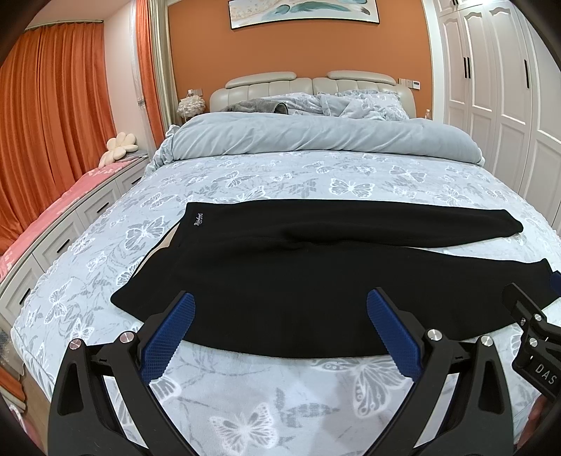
Operator: More than 60 centimetres between the camera and the surface at [183, 283]?
Robot: nope
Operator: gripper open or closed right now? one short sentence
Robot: The gripper is open.
Operator: Could you check if the bed @ [267, 175] is closer to the camera than 100 centimetres?
Robot: yep
Operator: Are the camera and the point @ [199, 221] more than 80 centimetres apart?
Robot: nope
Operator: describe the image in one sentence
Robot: A black garment is laid out on a bed with butterfly-patterned bedding in a bedroom with an orange wall and orange curtains, with black gripper fingers with blue pads in the foreground.
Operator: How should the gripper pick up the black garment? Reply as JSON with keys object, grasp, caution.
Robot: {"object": "black garment", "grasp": "pinch a single edge of the fabric between the finger pads and lift slowly", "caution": "avoid pinching the bedding underneath"}
Operator: What's the camera depth reading for the pants @ [298, 274]? (Unit: cm) Just the number.
Robot: 31.9
